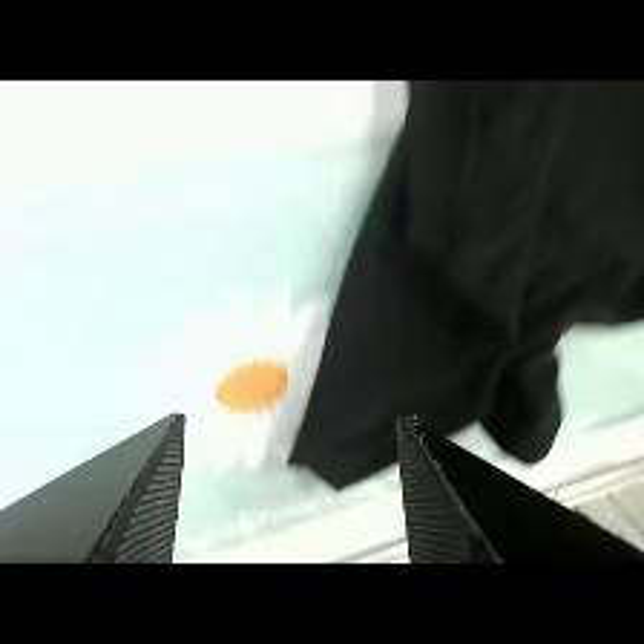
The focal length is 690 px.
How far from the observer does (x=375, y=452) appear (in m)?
0.393

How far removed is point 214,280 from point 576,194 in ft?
0.589

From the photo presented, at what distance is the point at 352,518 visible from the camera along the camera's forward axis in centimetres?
44.5

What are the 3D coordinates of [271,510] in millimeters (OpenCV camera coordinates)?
(-17, 106, 411)

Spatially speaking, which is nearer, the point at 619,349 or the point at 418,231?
the point at 418,231

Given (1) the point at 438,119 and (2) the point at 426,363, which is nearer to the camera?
(1) the point at 438,119

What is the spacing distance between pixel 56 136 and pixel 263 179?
0.266 feet

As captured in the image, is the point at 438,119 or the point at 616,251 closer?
the point at 438,119

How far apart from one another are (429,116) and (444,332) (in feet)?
0.380

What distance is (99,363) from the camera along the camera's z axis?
30.7 centimetres

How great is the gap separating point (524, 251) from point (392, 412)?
109 millimetres

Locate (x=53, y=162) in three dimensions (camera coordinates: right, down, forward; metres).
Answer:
(-0.090, -0.062, 0.251)

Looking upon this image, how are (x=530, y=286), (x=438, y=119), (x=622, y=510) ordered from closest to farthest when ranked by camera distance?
(x=438, y=119) < (x=530, y=286) < (x=622, y=510)

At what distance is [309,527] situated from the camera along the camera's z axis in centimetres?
43.4

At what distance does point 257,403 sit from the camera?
0.355 metres

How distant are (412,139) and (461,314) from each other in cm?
10.2

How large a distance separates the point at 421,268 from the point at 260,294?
0.077 meters

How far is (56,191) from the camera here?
257 mm

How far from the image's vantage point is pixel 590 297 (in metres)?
0.381

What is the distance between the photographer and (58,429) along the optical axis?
32.1 centimetres

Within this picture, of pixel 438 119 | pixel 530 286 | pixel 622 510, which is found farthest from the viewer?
pixel 622 510

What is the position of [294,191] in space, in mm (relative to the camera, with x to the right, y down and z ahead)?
(-2, -60, 291)

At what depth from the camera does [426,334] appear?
351 mm
